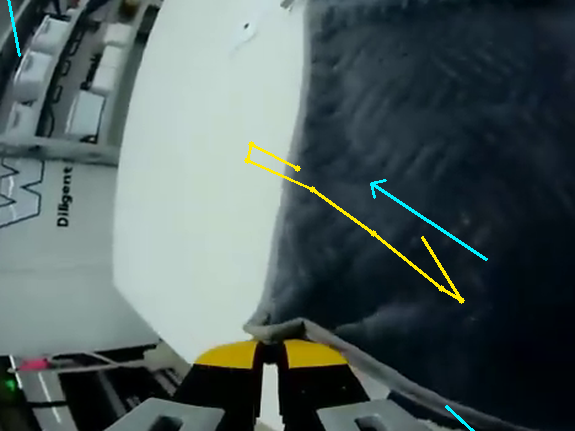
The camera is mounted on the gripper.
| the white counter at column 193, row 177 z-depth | 34.1 cm |
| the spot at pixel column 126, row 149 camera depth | 64.1 cm |
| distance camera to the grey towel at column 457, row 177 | 12.2 cm |
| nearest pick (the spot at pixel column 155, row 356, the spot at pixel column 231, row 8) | the spot at pixel column 231, row 8 |
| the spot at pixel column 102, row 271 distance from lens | 182.9 cm |
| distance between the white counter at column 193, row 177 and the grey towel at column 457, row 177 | 31.3 cm |
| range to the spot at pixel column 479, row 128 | 11.3 cm |
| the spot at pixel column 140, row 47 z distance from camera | 198.8 cm |
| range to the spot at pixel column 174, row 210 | 37.7 cm |
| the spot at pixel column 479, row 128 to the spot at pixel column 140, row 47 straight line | 300.3 cm |
